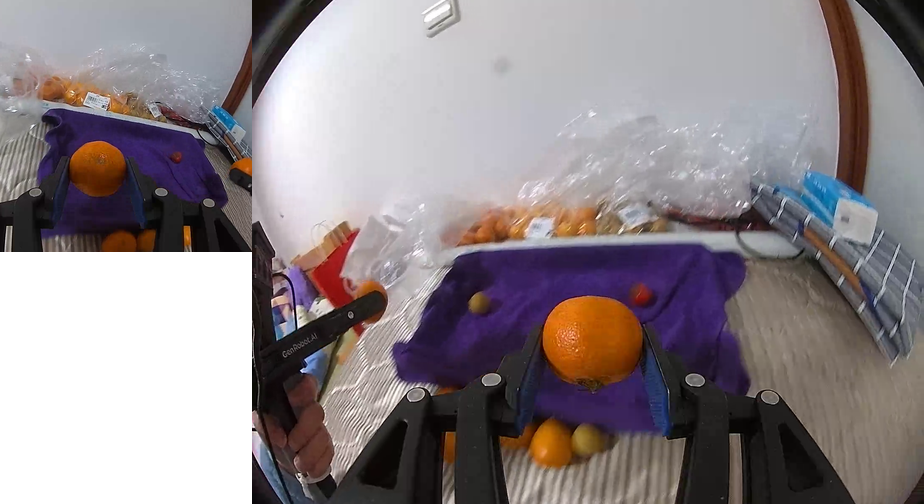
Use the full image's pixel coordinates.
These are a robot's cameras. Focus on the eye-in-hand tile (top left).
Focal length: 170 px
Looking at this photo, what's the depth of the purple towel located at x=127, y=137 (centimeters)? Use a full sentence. The camera is separated from the purple towel located at x=127, y=137 by 34.6 cm.
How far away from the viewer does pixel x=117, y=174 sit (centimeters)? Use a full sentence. From the lens, pixel x=117, y=174 is about 10.6 cm away.
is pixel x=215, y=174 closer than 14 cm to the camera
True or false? False
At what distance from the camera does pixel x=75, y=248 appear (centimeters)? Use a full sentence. The camera sees pixel x=75, y=248 at a depth of 15.1 cm.
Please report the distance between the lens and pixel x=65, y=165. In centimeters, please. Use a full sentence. From where the picture was taken, pixel x=65, y=165 is about 10.1 cm away.
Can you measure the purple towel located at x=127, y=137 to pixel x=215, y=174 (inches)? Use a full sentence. Measured in 3D, the distance from the purple towel located at x=127, y=137 to pixel x=215, y=174 is 8.5 in.
